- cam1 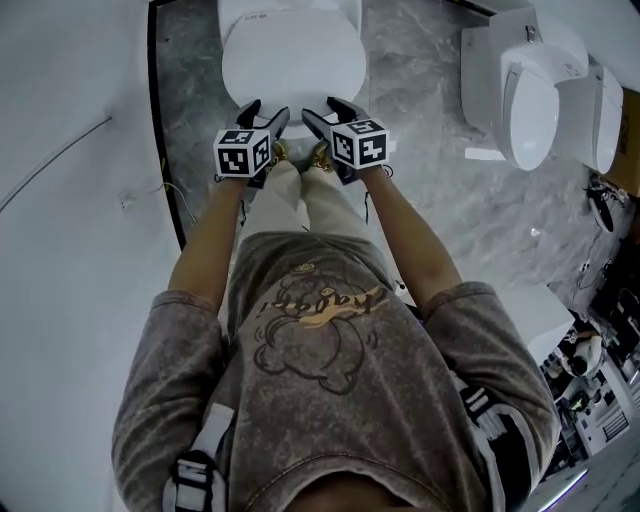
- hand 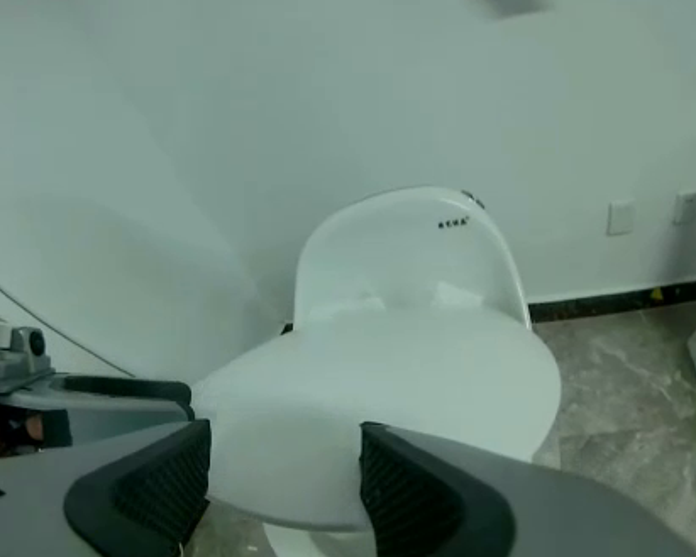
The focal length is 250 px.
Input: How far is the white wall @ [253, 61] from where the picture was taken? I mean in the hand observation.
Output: 51 centimetres
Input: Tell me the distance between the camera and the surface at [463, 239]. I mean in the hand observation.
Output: 40 centimetres
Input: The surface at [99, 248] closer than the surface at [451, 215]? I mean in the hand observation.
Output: No
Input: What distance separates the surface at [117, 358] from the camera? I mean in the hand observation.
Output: 52 centimetres
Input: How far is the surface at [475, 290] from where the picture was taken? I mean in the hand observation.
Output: 42 centimetres
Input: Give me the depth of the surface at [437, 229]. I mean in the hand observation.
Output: 41 centimetres
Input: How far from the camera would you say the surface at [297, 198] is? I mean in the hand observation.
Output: 75 centimetres
